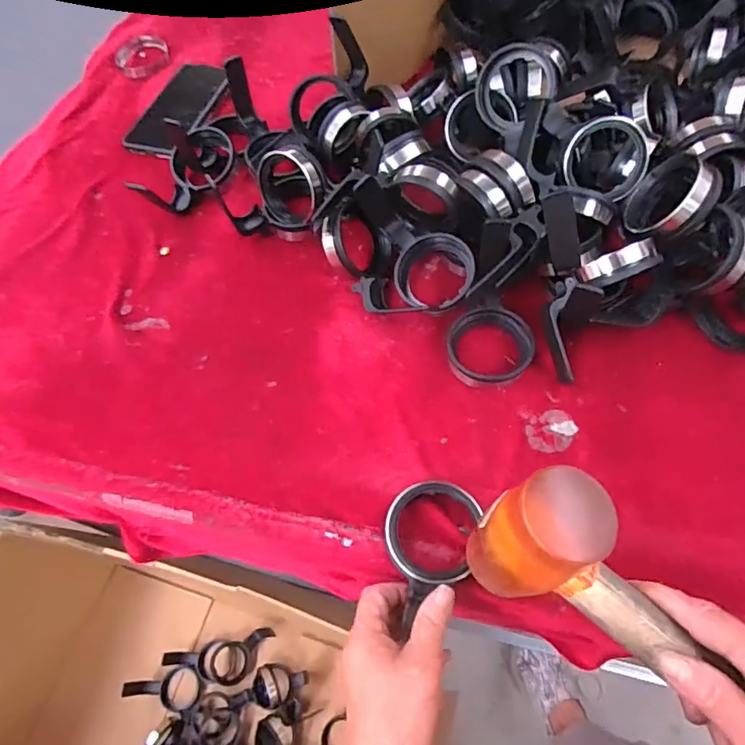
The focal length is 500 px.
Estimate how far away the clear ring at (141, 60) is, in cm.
68.3
